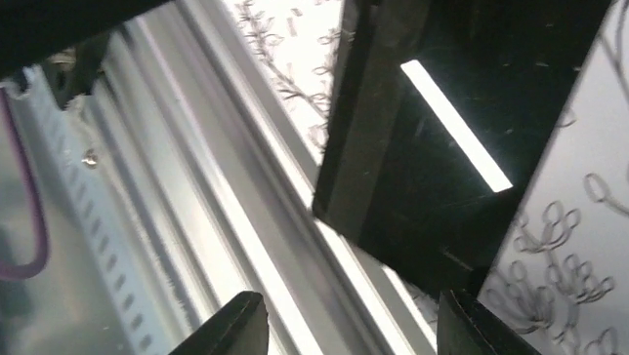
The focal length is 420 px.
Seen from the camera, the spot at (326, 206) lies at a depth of 123 mm.
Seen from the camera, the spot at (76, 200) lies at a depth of 244 mm.
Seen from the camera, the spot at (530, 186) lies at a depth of 84 mm.
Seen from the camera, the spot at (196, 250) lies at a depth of 172 mm.
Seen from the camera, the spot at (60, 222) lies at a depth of 269 mm.
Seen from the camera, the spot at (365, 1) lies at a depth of 103 mm.
